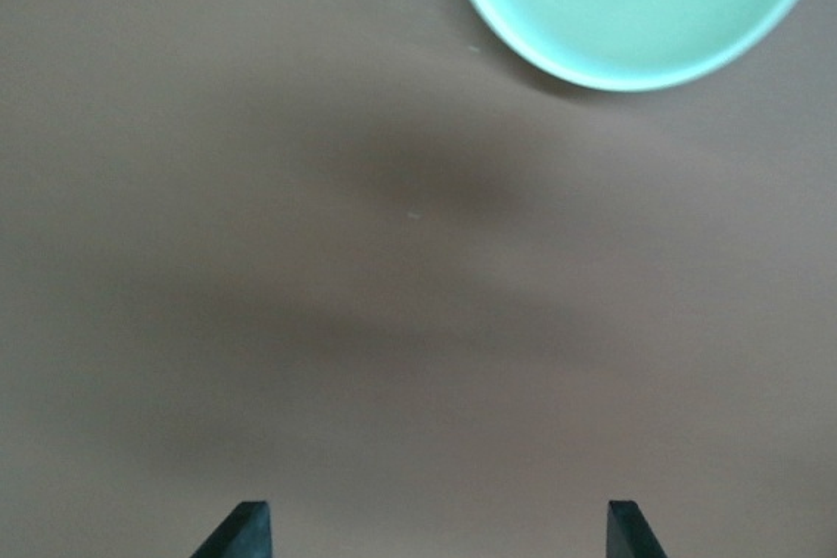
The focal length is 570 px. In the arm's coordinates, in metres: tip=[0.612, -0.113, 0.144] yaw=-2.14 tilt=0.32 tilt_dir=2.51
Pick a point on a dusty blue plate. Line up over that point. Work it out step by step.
Dusty blue plate: at (607, 12)
Spot straight below the gripper: (461, 300)
Gap right in the picture ≈ 0.067 m
Gap up in the picture ≈ 0.137 m
Picture right, in the arm's axes = (cos(yaw), sin(yaw)) = (cos(-2.14), sin(-2.14)) = (-0.539, -0.842)
Picture up, in the arm's axes = (-sin(yaw), cos(yaw)) = (0.842, -0.539)
Move = gap right × picture right + gap up × picture up = 0.067 × (-0.539, -0.842) + 0.137 × (0.842, -0.539) = (0.079, -0.130) m
New position = tip + move = (0.612, -0.113) + (0.079, -0.130) = (0.691, -0.243) m
Distance to move = √(0.079² + (-0.130)²) = 0.152 m
Lined up already (within 0.02 m)? 0.152 ≥ 0.02, so no
